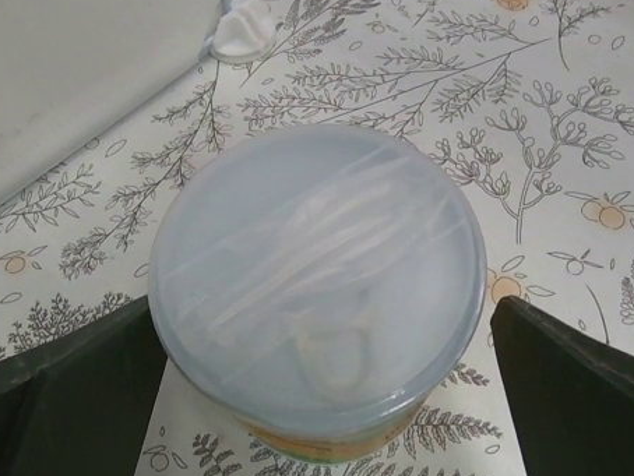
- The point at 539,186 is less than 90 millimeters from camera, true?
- no
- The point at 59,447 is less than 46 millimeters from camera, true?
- no
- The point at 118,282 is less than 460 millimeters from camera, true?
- yes
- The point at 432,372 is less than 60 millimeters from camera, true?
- no
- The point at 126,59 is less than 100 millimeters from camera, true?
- no
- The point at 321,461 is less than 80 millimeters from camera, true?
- no
